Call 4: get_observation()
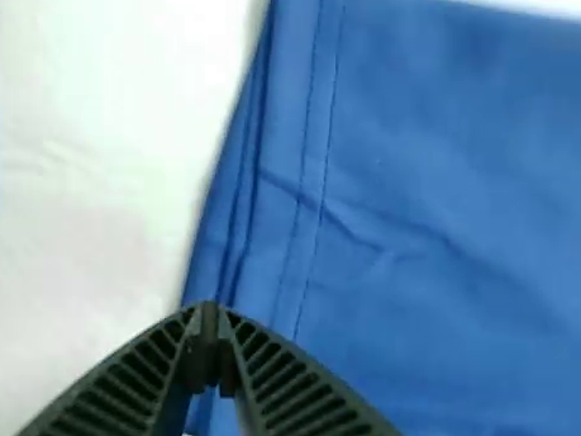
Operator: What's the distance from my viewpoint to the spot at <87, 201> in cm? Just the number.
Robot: 18.2
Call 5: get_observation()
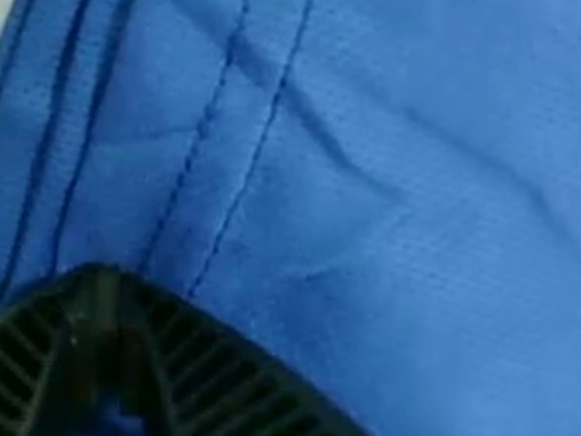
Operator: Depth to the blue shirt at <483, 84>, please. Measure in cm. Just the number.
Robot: 11.8
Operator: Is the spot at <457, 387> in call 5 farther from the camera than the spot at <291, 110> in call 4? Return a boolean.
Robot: false
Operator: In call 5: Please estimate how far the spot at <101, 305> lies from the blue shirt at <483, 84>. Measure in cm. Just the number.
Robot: 5.6
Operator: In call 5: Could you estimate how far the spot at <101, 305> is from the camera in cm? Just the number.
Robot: 11.3
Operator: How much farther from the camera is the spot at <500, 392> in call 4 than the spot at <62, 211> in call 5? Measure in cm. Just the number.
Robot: 6.4
